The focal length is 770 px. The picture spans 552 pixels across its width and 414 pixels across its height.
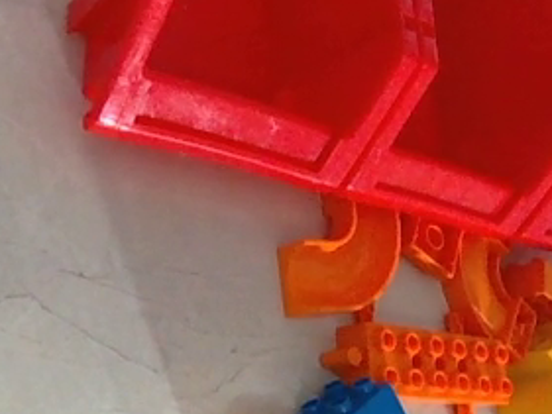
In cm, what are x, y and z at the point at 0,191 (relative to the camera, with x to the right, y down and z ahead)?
(-9.9, -0.6, 26.9)

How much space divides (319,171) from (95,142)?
3.71 inches

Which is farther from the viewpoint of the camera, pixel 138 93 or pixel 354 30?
pixel 354 30

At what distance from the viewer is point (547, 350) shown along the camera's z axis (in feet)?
1.367

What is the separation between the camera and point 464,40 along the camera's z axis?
1.479 feet

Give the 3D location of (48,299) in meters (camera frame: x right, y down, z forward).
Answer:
(-0.082, 0.034, 0.271)

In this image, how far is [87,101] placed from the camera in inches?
11.97

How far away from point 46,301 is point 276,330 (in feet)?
0.356

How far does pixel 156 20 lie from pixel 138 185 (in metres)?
0.078

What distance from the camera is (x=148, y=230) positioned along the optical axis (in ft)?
1.009

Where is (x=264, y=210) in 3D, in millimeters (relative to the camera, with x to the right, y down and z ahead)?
(-6, 2, 352)

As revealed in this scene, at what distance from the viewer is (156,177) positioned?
0.317 m

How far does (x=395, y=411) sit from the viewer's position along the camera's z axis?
32.8 centimetres

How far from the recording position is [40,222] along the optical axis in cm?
27.6

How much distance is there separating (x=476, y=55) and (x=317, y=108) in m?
0.138

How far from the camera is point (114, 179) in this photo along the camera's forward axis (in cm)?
30.4

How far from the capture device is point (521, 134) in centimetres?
41.3

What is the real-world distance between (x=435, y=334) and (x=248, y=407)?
0.105 m

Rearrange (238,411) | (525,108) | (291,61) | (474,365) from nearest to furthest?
(238,411) → (291,61) → (474,365) → (525,108)

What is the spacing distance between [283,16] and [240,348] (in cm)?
16.0

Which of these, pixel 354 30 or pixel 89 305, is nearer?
pixel 89 305

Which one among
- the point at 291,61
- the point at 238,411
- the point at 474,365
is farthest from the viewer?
the point at 474,365
